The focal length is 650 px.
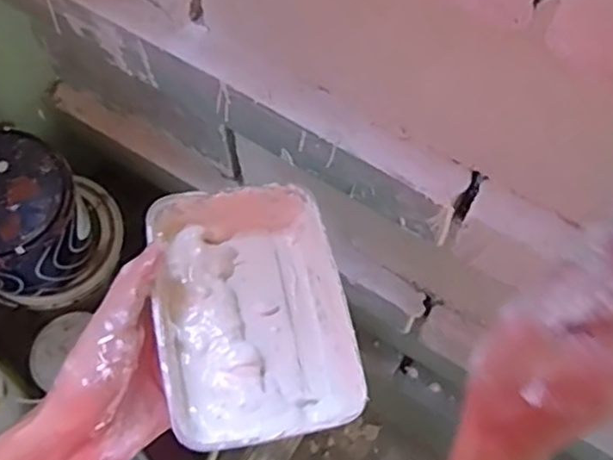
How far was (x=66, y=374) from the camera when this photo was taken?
362mm

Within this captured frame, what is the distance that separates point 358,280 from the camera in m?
0.79

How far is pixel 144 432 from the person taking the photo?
39.2 cm

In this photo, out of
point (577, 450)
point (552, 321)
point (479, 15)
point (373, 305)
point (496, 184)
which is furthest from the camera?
point (577, 450)

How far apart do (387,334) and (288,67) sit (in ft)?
1.92

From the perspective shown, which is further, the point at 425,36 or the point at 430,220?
the point at 430,220

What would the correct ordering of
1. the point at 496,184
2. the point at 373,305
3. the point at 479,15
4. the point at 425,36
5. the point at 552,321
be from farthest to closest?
the point at 373,305, the point at 496,184, the point at 425,36, the point at 479,15, the point at 552,321

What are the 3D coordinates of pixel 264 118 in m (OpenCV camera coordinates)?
(-0.036, -0.099, 0.577)

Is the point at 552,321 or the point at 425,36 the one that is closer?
the point at 552,321

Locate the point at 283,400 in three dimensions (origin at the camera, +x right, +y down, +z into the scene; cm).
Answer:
(-1.3, 10.6, 41.5)

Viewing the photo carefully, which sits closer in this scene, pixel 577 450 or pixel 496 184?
pixel 496 184

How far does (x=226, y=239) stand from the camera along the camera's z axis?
474 mm

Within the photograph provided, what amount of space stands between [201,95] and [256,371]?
1.276 feet

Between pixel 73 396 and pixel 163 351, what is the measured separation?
5.3cm

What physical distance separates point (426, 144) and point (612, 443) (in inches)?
17.43

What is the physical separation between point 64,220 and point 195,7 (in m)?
0.28

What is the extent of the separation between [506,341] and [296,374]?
166 millimetres

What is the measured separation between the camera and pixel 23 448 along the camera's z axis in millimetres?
356

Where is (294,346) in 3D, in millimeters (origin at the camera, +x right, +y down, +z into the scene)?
(-7, 78, 446)

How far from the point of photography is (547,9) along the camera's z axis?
0.31 m

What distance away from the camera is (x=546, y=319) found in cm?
30.2

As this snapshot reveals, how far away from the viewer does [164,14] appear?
1.987 feet

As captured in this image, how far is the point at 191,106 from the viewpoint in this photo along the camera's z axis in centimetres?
74.4
